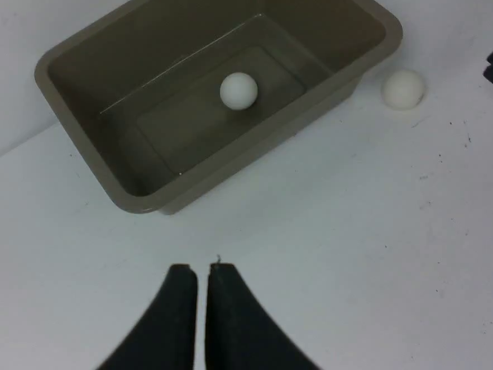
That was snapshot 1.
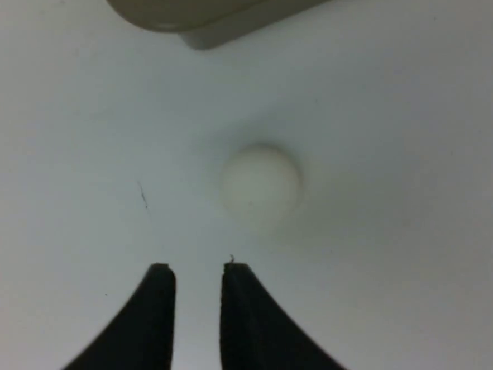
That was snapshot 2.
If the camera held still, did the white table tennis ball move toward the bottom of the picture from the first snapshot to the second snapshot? yes
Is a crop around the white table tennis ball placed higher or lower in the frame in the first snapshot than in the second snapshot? higher
